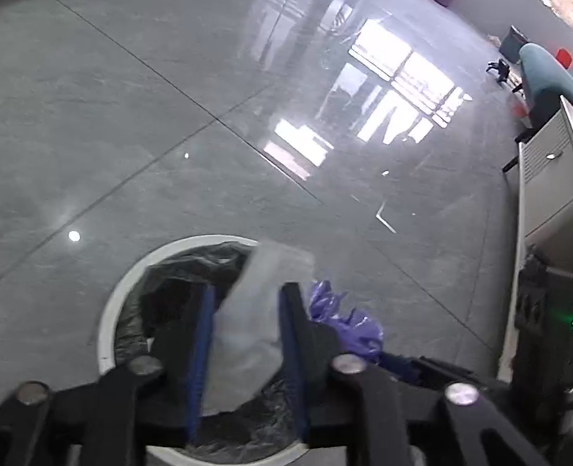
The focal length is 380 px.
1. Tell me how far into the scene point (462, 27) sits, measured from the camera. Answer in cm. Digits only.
261.6
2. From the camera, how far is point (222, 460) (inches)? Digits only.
11.4
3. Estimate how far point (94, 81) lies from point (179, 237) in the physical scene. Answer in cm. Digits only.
46.0
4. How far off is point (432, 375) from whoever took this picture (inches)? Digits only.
8.3
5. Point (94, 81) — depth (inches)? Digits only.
30.0
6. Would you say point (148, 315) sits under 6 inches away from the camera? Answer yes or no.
no
